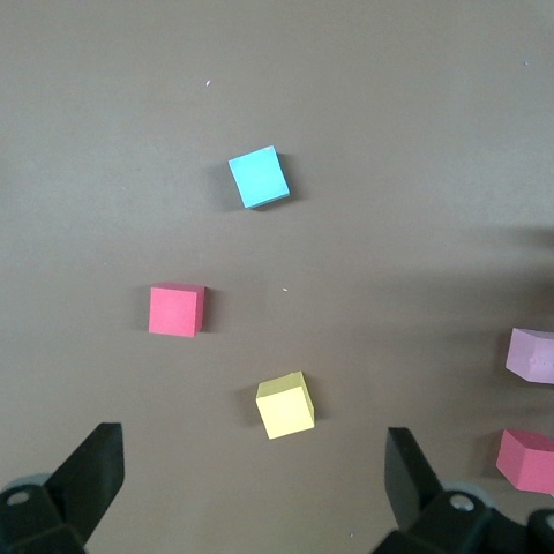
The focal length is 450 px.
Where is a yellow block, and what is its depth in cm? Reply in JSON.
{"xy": [283, 398], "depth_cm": 58.2}
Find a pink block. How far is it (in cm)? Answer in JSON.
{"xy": [531, 461], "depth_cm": 59.1}
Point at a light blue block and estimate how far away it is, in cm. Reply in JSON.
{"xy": [257, 172], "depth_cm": 54.8}
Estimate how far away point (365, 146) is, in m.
0.60
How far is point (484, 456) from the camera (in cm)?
66.0
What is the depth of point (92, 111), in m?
0.59
